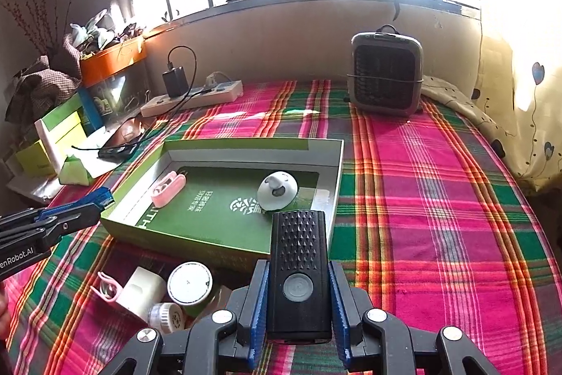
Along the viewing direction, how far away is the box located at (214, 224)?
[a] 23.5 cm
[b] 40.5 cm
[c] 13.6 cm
a
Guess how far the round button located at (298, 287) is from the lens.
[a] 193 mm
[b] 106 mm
b
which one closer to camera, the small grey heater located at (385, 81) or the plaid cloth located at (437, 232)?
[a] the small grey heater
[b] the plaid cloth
b
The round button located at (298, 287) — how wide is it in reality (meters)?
0.013 m.
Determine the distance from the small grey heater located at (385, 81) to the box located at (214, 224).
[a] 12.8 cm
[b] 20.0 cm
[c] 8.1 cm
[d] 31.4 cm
d
